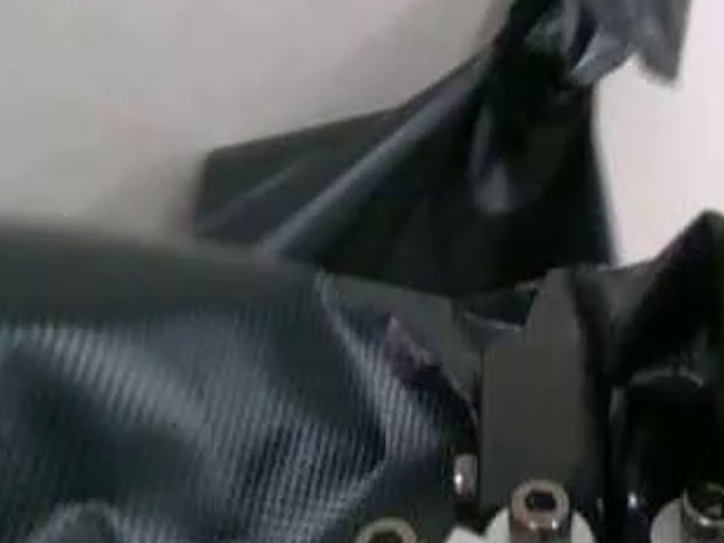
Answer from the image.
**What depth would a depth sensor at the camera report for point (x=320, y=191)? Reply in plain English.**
The depth is 29.1 cm.

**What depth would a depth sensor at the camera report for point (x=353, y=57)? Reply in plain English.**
The depth is 32.7 cm.

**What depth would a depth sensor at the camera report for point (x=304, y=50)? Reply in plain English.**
The depth is 31.8 cm.

